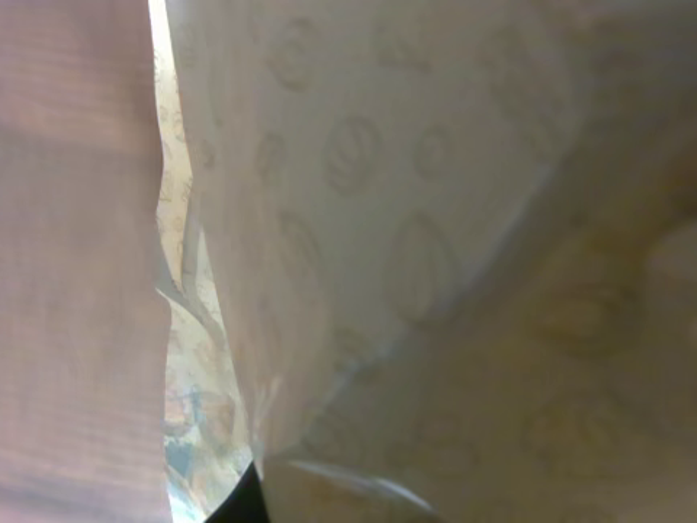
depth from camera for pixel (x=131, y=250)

26.0 cm

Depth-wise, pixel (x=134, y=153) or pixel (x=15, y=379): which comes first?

Pixel (x=15, y=379)

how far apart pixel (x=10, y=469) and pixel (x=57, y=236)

12.1 cm

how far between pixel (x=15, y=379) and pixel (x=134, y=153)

13.7 cm

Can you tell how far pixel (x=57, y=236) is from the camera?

26.1 cm

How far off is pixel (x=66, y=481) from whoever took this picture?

22.7 cm

